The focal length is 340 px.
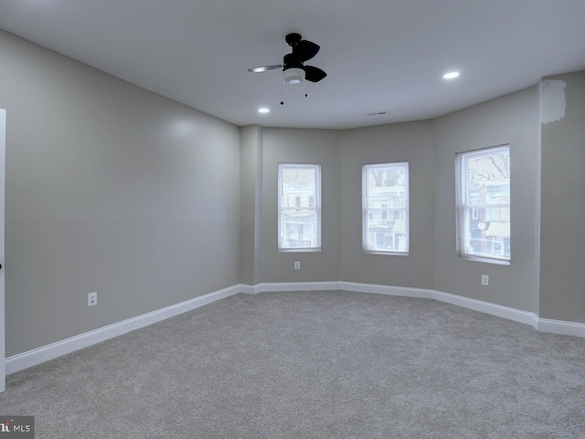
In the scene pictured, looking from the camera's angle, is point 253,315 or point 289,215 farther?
point 289,215

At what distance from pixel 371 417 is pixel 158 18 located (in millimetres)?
3094

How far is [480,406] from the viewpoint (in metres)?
2.29

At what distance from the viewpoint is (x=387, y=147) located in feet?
18.0

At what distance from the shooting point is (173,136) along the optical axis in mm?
4280

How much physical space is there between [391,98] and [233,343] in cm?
335

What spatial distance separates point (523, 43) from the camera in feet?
9.72

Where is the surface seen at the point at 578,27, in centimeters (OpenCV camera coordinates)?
(221, -148, 273)

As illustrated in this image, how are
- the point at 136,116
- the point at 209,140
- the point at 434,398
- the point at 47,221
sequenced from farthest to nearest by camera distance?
the point at 209,140
the point at 136,116
the point at 47,221
the point at 434,398

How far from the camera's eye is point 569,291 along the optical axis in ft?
12.0

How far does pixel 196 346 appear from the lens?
3.25m

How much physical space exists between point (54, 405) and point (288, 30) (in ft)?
10.3

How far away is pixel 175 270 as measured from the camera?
4.31 metres

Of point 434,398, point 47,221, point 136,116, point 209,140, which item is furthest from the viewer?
point 209,140

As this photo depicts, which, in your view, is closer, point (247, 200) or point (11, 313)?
point (11, 313)

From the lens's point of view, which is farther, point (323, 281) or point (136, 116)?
point (323, 281)

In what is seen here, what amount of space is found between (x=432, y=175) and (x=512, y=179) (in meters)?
1.15

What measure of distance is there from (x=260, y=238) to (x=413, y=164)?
2.63 meters

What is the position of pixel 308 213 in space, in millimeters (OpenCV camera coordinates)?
(259, -107, 5730)

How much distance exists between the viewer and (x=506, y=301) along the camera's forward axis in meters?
4.28

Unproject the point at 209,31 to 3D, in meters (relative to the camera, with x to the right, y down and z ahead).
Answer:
(-0.65, -1.47, 2.68)

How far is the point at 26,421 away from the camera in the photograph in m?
2.05

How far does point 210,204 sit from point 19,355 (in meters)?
2.79
